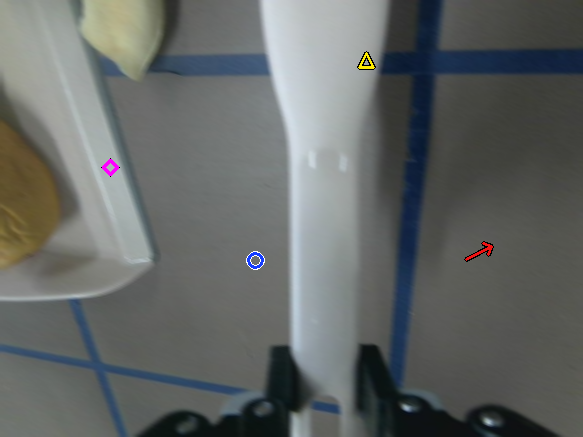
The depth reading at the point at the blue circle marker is 25.7cm.
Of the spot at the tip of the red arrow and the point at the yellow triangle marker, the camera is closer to the point at the yellow triangle marker.
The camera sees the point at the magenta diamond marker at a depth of 24.9cm.
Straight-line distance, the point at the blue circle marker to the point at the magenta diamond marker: 10.2cm.
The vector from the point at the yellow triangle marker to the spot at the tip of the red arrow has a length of 13.4cm.
